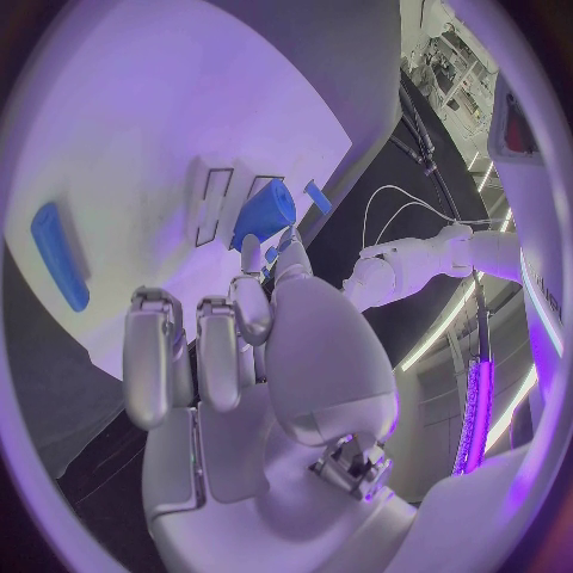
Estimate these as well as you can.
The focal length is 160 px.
Query: The point at <326, 118> further away than the point at <248, 143>? Answer yes or no.
Result: Yes
Query: Estimate how far from the lens the point at <402, 188> is. A rough figure will do. Tell me briefly.
Result: Approximately 0.51 m.
Query: Give the 3D distance separating the point at <387, 310> and the point at <196, 195>. A rough figure will do. Tell me briefly.
Result: Best guess: 1.21 m.
